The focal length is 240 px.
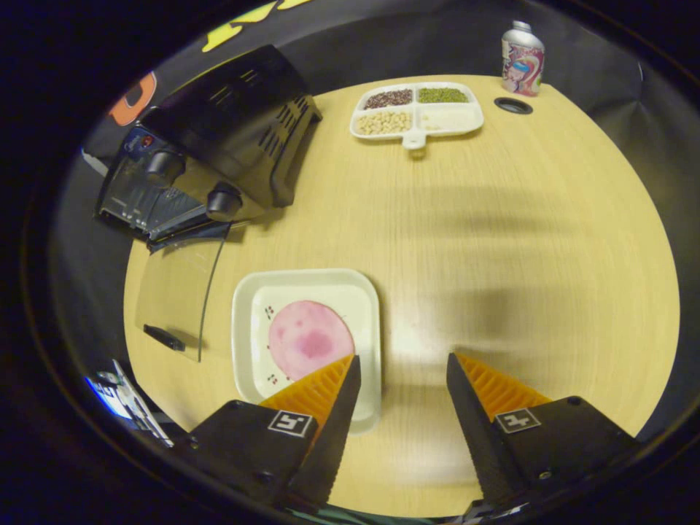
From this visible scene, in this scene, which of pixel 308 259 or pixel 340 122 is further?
pixel 340 122

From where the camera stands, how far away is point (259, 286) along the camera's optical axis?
0.225 metres

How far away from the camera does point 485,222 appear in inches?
6.40

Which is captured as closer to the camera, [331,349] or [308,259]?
[331,349]

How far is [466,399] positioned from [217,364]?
276 millimetres

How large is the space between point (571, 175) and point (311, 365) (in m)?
0.322

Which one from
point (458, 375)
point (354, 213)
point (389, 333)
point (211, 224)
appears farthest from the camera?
point (211, 224)

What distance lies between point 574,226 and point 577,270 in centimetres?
4.6

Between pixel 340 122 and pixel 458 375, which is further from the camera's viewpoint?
pixel 340 122

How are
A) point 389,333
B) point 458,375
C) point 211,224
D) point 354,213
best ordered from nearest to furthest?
point 458,375 < point 389,333 < point 354,213 < point 211,224

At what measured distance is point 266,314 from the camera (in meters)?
0.215

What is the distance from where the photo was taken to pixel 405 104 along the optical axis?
224 millimetres

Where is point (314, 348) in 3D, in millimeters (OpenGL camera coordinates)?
(-31, -77, -177)

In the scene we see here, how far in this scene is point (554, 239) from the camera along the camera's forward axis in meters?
0.135

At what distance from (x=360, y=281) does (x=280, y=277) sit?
78 millimetres

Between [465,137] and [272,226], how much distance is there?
23.8 cm

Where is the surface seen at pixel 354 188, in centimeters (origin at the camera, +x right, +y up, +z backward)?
(0.2, 8.2, -22.1)

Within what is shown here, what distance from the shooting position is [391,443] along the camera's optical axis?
0.445 ft

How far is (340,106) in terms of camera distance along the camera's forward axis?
29.0 centimetres

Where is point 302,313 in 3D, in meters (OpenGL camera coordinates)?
(-0.042, -0.048, -0.193)

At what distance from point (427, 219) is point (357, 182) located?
3.36 inches

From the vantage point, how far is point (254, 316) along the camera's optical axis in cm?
22.1

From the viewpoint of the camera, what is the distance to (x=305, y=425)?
0.066 metres
